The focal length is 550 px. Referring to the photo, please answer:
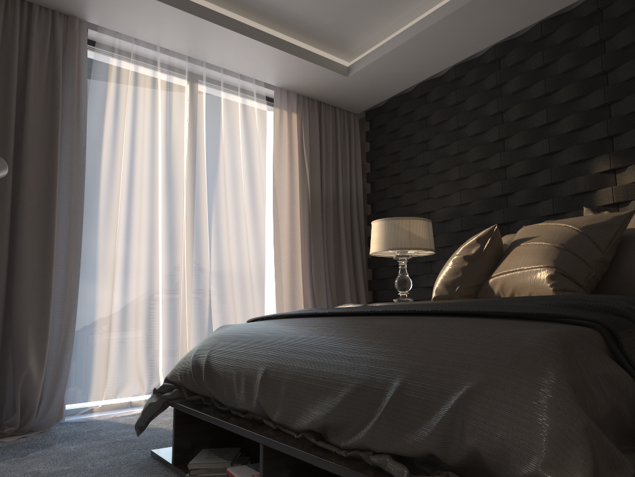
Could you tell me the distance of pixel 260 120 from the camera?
4.61 m

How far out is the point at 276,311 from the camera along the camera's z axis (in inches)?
177

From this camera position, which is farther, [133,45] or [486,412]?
[133,45]

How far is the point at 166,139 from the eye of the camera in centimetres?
407

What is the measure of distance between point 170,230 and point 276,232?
34.8 inches

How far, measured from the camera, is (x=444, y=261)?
162 inches

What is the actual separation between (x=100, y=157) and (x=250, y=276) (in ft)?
4.42

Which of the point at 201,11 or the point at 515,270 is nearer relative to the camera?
the point at 515,270

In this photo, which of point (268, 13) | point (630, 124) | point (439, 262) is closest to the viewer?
point (630, 124)

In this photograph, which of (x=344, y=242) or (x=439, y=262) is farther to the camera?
(x=344, y=242)

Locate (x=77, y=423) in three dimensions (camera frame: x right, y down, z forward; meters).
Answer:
(-1.38, 1.07, 3.37)

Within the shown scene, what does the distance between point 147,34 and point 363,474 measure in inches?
138

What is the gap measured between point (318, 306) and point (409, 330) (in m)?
3.30

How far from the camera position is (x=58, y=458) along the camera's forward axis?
2548 mm

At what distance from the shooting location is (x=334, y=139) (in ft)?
16.8

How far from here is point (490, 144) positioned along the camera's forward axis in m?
3.82

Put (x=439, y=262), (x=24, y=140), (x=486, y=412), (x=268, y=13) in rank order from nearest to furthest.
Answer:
(x=486, y=412) → (x=24, y=140) → (x=268, y=13) → (x=439, y=262)

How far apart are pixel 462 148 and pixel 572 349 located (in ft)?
10.5

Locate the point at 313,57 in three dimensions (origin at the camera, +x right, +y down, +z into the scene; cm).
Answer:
(-2, -139, 423)

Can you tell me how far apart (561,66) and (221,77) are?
2.50 meters

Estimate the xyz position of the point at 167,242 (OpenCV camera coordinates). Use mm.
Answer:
(-1046, 25, 3990)

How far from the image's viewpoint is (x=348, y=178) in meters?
5.08

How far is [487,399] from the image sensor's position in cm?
99
